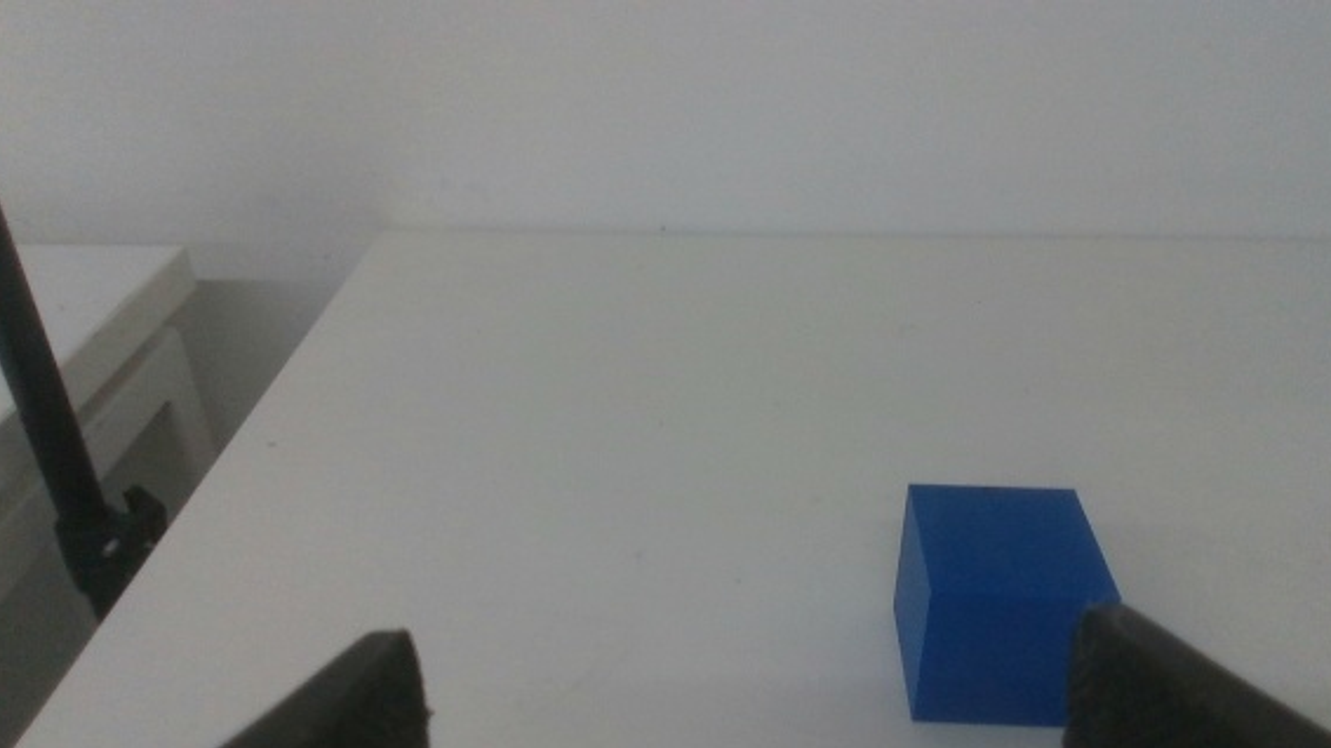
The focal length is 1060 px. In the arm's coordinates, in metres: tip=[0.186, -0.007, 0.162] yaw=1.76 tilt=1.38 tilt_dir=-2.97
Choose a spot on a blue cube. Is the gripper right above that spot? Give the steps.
Blue cube: at (998, 596)
Going straight down, the gripper lands: below the picture
Gap right in the picture ≈ 0.072 m
Gap up in the picture ≈ 0.131 m
Picture right, in the arm's axes = (cos(yaw), sin(yaw)) = (cos(1.76), sin(1.76)) = (-0.188, 0.982)
Picture up, in the arm's axes = (-sin(yaw), cos(yaw)) = (-0.982, -0.188)
Move = gap right × picture right + gap up × picture up = 0.072 × (-0.188, 0.982) + 0.131 × (-0.982, -0.188) = (-0.142, 0.046) m
Target = tip + move = (0.186, -0.007) + (-0.142, 0.046) = (0.044, 0.039) m
Distance to move = √((-0.142)² + 0.046²) = 0.149 m
Lined up (within 0.02 m)? 0.149 ≥ 0.02, so no
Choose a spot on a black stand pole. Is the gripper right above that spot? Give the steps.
Black stand pole: at (41, 401)
Going straight down, the gripper lands: below the picture
Gap right in the picture ≈ -0.260 m
Gap up in the picture ≈ 0.271 m
Picture right, in the arm's axes = (cos(yaw), sin(yaw)) = (cos(1.76), sin(1.76)) = (-0.188, 0.982)
Picture up, in the arm's axes = (-sin(yaw), cos(yaw)) = (-0.982, -0.188)
Move = gap right × picture right + gap up × picture up = -0.260 × (-0.188, 0.982) + 0.271 × (-0.982, -0.188) = (-0.217, -0.306) m
Target = tip + move = (0.186, -0.007) + (-0.217, -0.306) = (-0.031, -0.313) m
Distance to move = √((-0.217)² + (-0.306)²) = 0.375 m
Lined up (within 0.02 m)? 0.375 ≥ 0.02, so no
